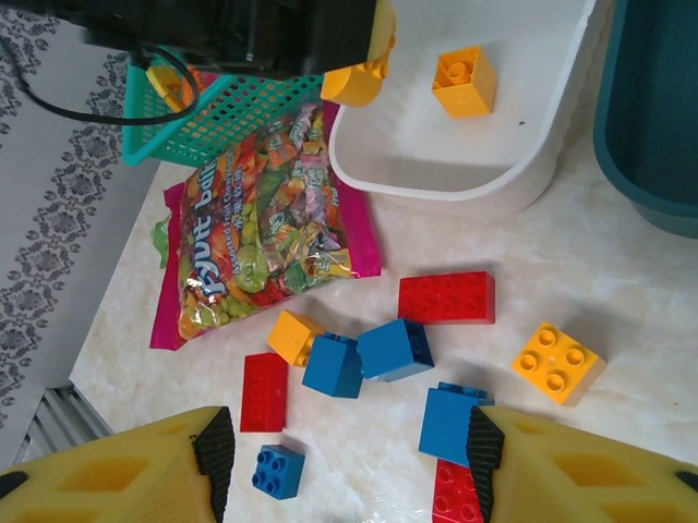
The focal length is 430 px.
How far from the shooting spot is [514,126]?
313 millimetres

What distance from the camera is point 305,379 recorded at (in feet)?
1.051

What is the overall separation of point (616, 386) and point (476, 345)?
8.2 centimetres

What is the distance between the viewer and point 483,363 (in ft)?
0.916

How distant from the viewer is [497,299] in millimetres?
286

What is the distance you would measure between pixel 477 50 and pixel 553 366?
8.68 inches

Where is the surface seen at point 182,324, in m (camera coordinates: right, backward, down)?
(-0.165, -0.424, 0.058)

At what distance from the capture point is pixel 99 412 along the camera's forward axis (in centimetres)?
53.6

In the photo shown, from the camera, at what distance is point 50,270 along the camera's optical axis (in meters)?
0.613

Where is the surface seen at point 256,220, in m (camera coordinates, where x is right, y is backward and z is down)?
(-0.082, -0.380, -0.040)

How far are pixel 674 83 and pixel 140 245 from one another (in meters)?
0.605

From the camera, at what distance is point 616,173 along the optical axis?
0.203 m

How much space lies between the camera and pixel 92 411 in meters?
0.579

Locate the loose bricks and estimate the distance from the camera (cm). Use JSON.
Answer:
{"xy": [393, 349], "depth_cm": 28.6}

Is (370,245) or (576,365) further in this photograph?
(370,245)

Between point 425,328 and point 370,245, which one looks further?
point 370,245

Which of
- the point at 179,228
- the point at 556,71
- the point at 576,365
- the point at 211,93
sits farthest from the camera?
the point at 179,228

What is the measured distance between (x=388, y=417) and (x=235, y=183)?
25.5 cm
